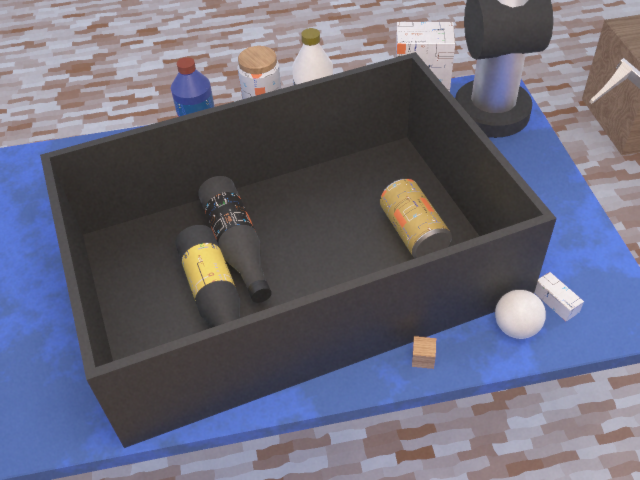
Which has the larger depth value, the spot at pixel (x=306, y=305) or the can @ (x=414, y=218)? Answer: the can @ (x=414, y=218)
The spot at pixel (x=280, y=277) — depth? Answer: 1092 millimeters
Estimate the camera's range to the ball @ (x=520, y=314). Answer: 962 millimeters
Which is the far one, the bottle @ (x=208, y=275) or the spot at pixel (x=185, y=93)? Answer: the spot at pixel (x=185, y=93)
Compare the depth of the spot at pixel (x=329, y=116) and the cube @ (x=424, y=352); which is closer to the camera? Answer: the cube @ (x=424, y=352)
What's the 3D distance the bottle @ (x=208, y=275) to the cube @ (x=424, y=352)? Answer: 318 millimeters
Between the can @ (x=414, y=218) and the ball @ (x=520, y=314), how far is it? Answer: 213 millimeters
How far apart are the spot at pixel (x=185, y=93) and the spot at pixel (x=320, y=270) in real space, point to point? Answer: 389 millimeters
